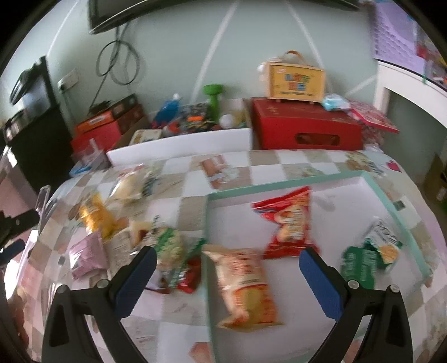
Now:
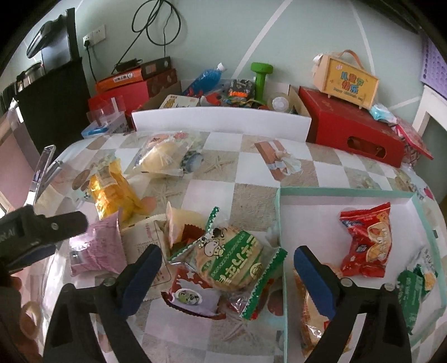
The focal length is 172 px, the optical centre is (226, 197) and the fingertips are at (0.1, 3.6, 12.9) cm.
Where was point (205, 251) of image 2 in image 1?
[146, 243]
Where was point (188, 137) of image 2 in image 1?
[146, 168]
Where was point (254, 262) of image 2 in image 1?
[174, 247]
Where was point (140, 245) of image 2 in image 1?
[115, 248]
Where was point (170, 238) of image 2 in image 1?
[132, 240]
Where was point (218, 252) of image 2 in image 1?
[153, 242]
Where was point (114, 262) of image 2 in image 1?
[99, 259]
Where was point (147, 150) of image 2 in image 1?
[117, 183]
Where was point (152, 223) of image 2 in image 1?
[122, 233]
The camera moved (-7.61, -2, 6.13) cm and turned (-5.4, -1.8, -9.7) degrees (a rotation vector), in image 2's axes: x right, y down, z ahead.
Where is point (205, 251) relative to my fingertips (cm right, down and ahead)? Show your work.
Same point in image 1: (146, 243)
Lens distortion: too large to triangulate
Depth ≈ 12.3 cm
Right of the camera = (x − centre x) × depth / focal length = (205 − 226) × 12.3 / 172 = -1.5 cm
Down from the camera = (y − centre y) × depth / focal length = (251 − 197) × 12.3 / 172 = 3.9 cm
Offset = (right, down, depth) − fingertips = (-1.5, 3.9, 12.3) − (0.1, 3.6, 12.9) = (-1.6, 0.3, -0.6) cm
Between the fingers? yes
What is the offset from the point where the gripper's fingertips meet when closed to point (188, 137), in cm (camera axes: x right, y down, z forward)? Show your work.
Same point in image 1: (146, 168)
Lens distortion: too large to triangulate
Depth ≈ 23.6 cm
Right of the camera ≈ -5.5 cm
Down from the camera ≈ -8.6 cm
Offset = (right, down, depth) − fingertips = (-5.5, -8.6, 23.6) − (0.1, 3.6, 12.9) = (-5.6, -12.2, 10.7) cm
Between the fingers? no
